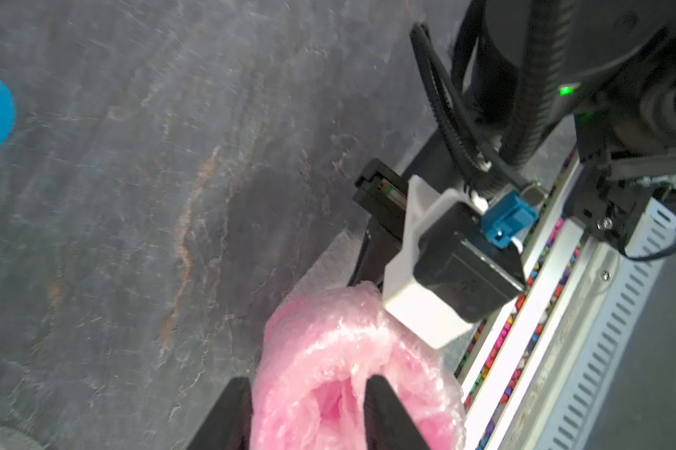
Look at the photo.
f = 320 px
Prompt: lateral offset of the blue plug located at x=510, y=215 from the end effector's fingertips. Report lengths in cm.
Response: 7.7 cm to the right

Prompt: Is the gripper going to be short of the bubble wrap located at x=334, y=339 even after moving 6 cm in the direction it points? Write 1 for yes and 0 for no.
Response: 0

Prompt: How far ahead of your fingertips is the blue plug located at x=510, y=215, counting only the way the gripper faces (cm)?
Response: around 4.3 cm

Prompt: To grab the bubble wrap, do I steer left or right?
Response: right

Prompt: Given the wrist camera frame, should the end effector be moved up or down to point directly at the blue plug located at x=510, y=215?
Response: up

